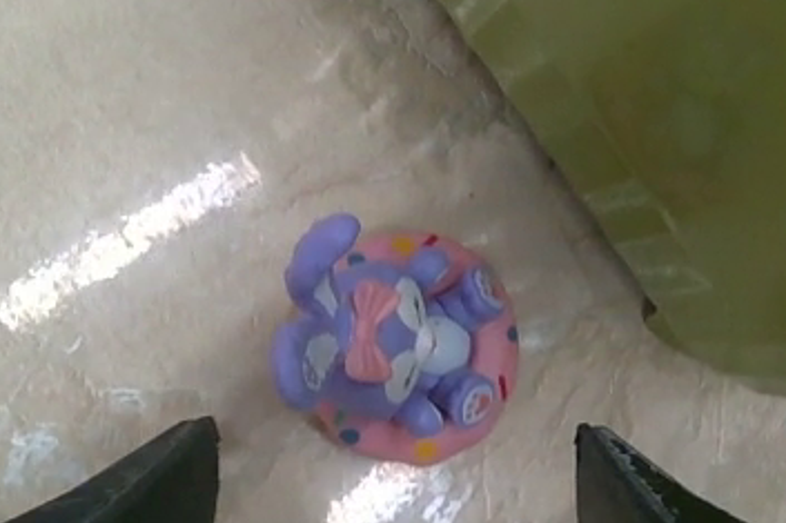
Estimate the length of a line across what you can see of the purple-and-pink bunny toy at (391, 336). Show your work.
True size ≈ 4.3 cm
Opposite edges: (372, 420), (412, 253)
Size in the image = √((412 - 372)² + (420 - 253)²) = 172 px
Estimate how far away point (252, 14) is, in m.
0.236
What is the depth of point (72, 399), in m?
0.214
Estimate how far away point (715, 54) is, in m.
0.152
